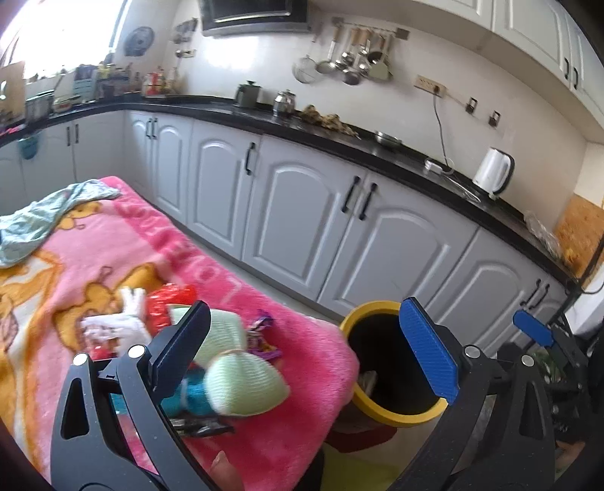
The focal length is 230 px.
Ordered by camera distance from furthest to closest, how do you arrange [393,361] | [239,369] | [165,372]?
[393,361], [239,369], [165,372]

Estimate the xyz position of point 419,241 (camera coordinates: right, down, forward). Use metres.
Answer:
(0.378, 0.004, 0.684)

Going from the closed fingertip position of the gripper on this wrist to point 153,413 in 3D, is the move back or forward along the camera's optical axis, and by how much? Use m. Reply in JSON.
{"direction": "back", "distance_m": 0.091}

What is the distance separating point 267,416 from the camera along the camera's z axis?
0.641ft

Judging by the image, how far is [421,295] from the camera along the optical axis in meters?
0.75

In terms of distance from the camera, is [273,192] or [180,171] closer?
[273,192]

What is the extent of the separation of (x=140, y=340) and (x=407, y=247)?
74.4 cm

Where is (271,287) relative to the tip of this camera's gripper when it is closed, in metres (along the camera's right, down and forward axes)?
(-0.150, 0.194, 0.975)

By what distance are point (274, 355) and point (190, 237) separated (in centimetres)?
115.8

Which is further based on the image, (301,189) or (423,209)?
(301,189)

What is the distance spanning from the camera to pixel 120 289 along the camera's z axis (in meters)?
0.23

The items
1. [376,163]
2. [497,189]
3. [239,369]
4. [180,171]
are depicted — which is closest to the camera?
[239,369]

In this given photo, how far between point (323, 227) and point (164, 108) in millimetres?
1034

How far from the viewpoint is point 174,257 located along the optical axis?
346 mm

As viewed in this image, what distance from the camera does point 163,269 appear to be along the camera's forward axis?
318 millimetres

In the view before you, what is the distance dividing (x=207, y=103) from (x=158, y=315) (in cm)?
134.6

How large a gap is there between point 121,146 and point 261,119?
1269 mm

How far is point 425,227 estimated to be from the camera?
2.151 feet

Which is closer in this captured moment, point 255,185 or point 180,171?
point 255,185

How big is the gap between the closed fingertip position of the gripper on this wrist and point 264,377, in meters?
0.11

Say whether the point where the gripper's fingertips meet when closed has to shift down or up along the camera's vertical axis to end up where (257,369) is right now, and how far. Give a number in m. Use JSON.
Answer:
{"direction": "down", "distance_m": 0.085}

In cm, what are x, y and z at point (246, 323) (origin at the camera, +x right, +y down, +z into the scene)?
(-7.6, 11.4, 29.7)

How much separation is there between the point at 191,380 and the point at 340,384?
0.17 m

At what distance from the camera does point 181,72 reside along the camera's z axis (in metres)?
1.42

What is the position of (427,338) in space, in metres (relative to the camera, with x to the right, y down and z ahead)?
(0.051, 0.040, 0.079)

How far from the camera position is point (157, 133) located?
1.02 m

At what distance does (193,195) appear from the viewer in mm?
1072
